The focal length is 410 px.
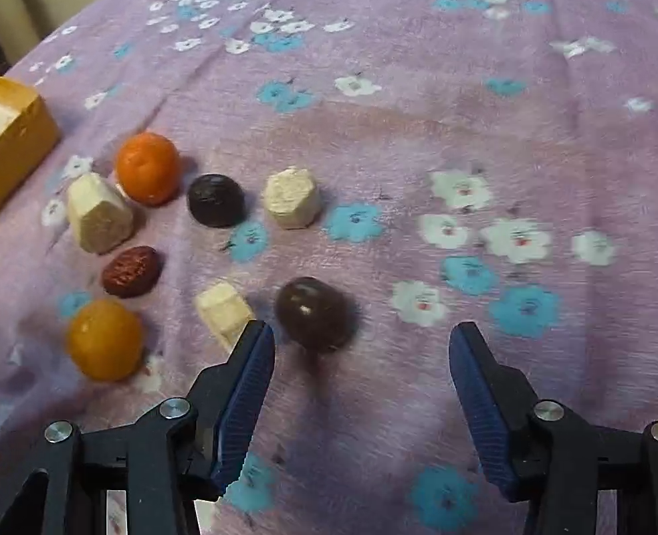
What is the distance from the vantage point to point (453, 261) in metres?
0.153

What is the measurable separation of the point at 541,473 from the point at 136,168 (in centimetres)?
19.2

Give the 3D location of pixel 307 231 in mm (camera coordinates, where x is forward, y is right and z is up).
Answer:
(172, -9, 15)

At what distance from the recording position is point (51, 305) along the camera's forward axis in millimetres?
171

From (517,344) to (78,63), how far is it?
0.456m

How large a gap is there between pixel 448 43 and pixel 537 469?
0.857 ft

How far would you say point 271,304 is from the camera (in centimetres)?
15.6

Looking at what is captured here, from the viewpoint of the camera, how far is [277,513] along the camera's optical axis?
11.6cm

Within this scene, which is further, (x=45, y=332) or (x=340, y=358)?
(x=45, y=332)

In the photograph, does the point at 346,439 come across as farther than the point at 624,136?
No

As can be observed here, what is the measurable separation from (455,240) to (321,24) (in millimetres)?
219

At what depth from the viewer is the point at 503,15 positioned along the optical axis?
257 mm

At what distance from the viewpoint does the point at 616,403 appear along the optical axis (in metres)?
0.112

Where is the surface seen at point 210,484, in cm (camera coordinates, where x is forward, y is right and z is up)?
(6.9, -2.3, -4.2)

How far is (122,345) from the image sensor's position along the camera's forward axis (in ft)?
0.443

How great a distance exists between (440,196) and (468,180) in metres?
0.017

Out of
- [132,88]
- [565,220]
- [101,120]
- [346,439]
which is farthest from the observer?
[132,88]

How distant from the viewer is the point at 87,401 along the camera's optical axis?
143 millimetres

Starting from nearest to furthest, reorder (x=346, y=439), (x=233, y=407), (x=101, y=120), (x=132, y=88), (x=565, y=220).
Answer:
1. (x=233, y=407)
2. (x=346, y=439)
3. (x=565, y=220)
4. (x=101, y=120)
5. (x=132, y=88)

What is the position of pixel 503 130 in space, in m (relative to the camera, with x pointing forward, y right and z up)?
(0.186, 0.088, 0.068)

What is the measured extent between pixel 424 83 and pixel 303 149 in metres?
0.084

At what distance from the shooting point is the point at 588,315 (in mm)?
131

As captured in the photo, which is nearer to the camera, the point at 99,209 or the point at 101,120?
the point at 99,209
